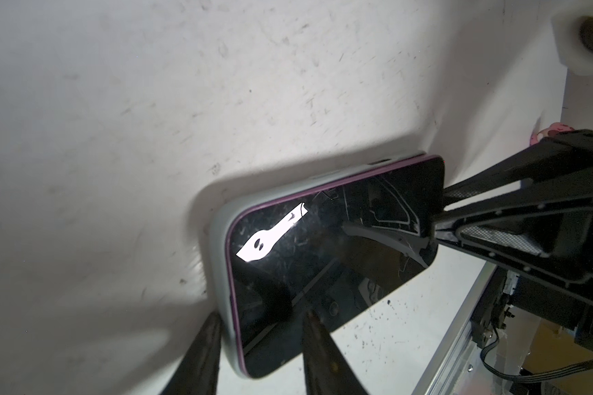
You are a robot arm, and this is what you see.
### aim check on the light grey phone case at (x=219, y=237), tolerance 23 mm
Return a boolean.
False

